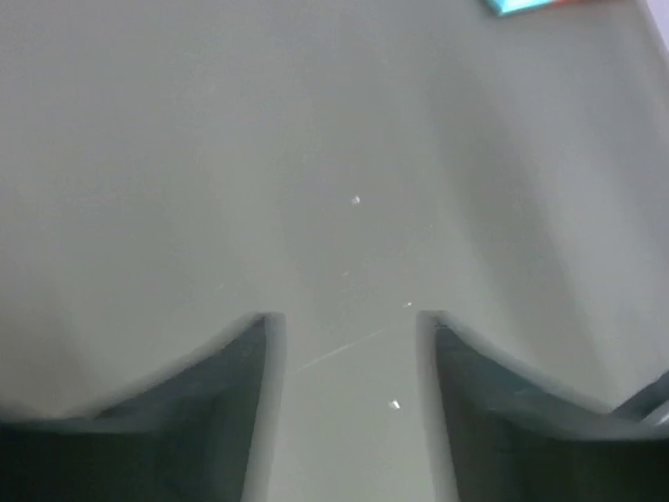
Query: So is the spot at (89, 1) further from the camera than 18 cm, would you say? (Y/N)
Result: Y
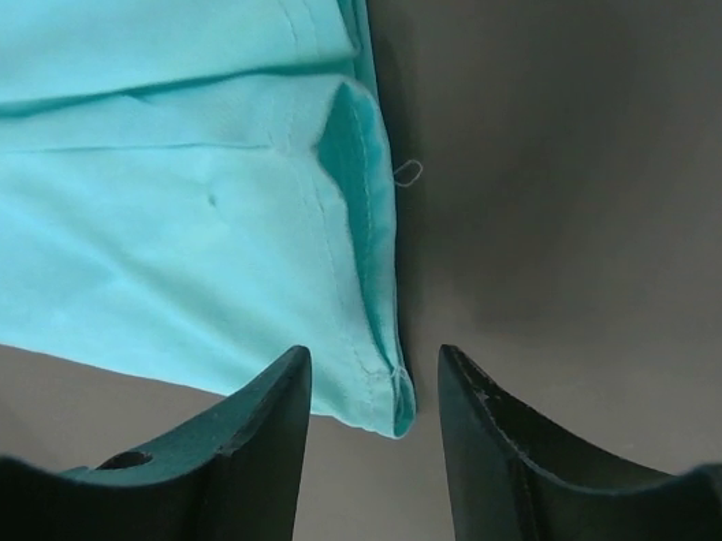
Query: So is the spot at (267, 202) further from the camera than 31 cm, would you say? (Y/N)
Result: N
